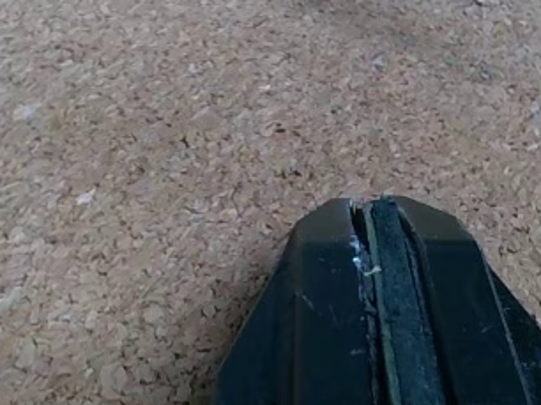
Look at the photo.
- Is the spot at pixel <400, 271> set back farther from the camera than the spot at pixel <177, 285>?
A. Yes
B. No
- B
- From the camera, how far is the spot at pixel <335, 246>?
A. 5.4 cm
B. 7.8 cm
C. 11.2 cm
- B
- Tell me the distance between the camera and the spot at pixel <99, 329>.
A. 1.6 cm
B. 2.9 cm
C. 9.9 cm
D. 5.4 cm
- C
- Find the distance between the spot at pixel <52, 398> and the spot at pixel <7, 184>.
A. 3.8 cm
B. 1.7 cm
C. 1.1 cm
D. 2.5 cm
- A
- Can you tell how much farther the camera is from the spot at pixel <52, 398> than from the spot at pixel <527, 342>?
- 2.3 cm.
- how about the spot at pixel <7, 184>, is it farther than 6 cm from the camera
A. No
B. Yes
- B
